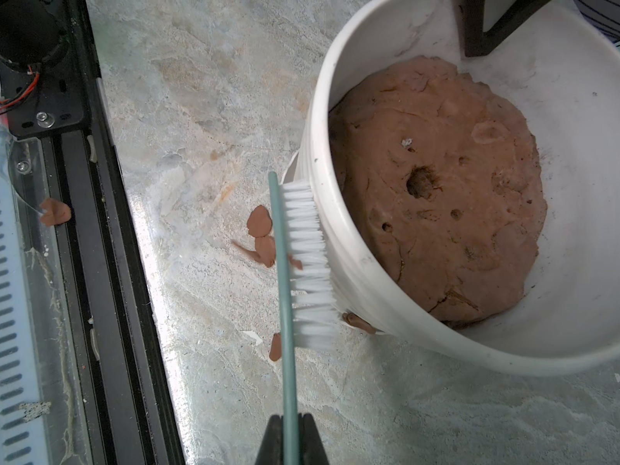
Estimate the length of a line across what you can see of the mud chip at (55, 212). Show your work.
True size: about 2.6 cm
Opposite edges: (42, 212), (71, 212)
Apparent size = 71 - 42 = 29 px
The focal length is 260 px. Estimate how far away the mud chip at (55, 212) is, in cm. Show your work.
Depth = focal length * true size / apparent size = 260 * 2.6 / 29 = 23.3 cm
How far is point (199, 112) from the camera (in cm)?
27.2
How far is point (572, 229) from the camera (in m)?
0.160
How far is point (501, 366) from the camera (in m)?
0.095
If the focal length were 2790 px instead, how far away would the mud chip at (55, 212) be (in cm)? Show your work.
Depth = focal length * true size / apparent size = 2790 * 2.6 / 29 = 250.1 cm
